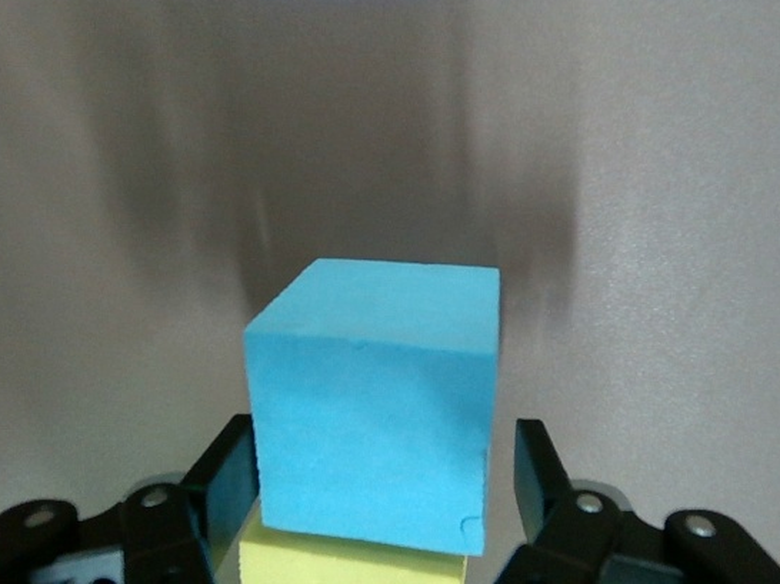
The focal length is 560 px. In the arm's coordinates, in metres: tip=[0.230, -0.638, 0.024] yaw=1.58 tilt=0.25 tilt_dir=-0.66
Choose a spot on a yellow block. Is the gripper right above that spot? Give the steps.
Yellow block: at (273, 556)
Going straight down, the gripper lands at: (388, 456)
Gap right in the picture ~ -0.024 m
Gap up in the picture ~ -0.010 m
Picture right, in the arm's axes = (cos(yaw), sin(yaw)) = (cos(1.58), sin(1.58)) = (-0.009, 1.000)
Picture up, in the arm's axes = (-sin(yaw), cos(yaw)) = (-1.000, -0.009)
Move = gap right * picture right + gap up * picture up = -0.024 * (-0.009, 1.000) + (-0.010) * (-1.000, -0.009) = (0.010, -0.024) m
Goal = tip + move = (0.230, -0.638) + (0.010, -0.024) = (0.240, -0.662) m
Length of the move = sqrt(0.010**2 + (-0.024)**2) = 0.026 m
Lined up (within 0.02 m)? 0.026 >= 0.02, so no
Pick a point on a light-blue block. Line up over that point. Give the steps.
Light-blue block: at (372, 356)
Going straight down, the gripper lands at: (388, 456)
Gap right in the picture ~ 0.004 m
Gap up in the picture ~ 0.047 m
Picture right, in the arm's axes = (cos(yaw), sin(yaw)) = (cos(1.58), sin(1.58)) = (-0.009, 1.000)
Picture up, in the arm's axes = (-sin(yaw), cos(yaw)) = (-1.000, -0.009)
Move = gap right * picture right + gap up * picture up = 0.004 * (-0.009, 1.000) + 0.047 * (-1.000, -0.009) = (-0.047, 0.004) m
Goal = tip + move = (0.230, -0.638) + (-0.047, 0.004) = (0.183, -0.634) m
Length of the move = sqrt((-0.047)**2 + 0.004**2) = 0.047 m
Lined up before moving (within 0.02 m)? 0.047 >= 0.02, so no
